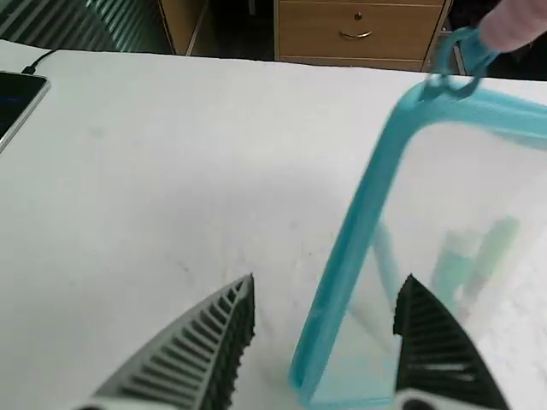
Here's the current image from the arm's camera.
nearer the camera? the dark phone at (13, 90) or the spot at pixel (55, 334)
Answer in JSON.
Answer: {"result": "spot at pixel (55, 334)"}
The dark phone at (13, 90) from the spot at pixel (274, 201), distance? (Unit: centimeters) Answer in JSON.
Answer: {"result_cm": 30.7}
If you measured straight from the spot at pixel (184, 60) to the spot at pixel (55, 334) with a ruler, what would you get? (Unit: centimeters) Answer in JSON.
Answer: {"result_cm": 29.1}
